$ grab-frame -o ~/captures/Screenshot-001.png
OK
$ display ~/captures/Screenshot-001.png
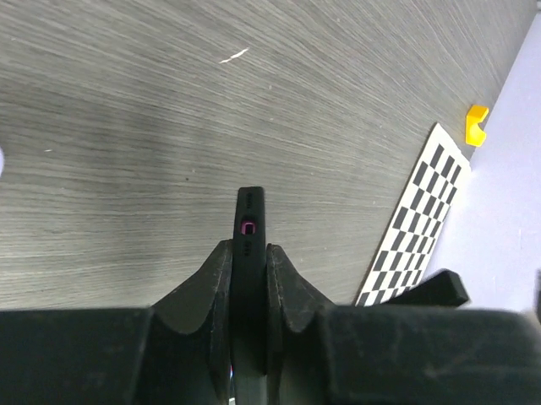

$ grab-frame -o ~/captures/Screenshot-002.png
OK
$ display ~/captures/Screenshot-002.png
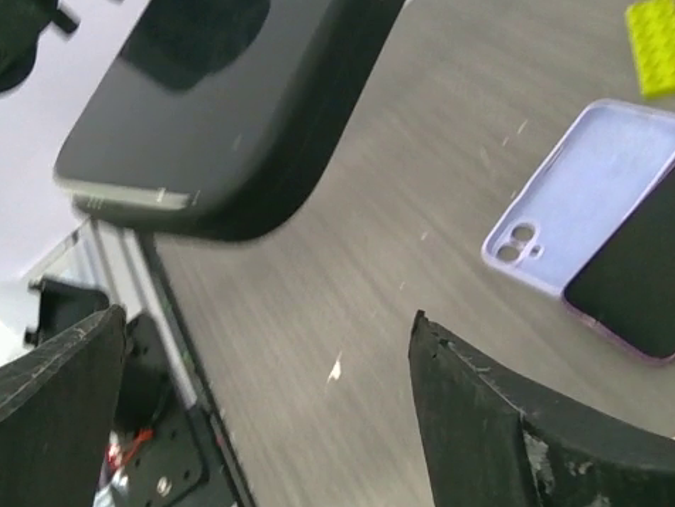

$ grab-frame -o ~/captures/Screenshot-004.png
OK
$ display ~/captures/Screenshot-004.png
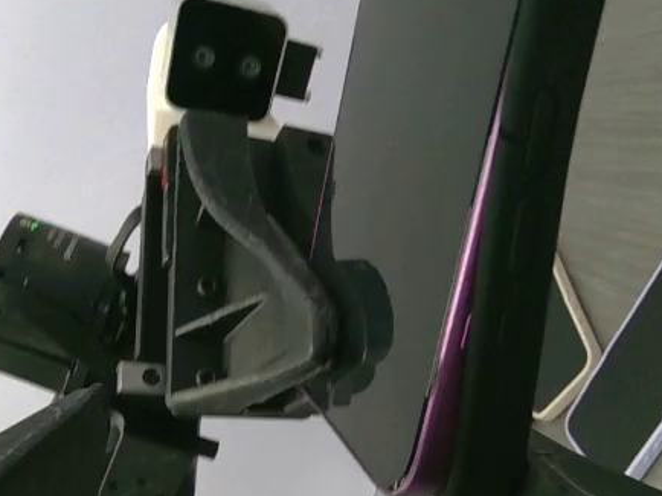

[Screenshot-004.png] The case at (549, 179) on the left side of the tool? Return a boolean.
False
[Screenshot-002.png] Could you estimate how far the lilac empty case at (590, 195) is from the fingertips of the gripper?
14.2 in.
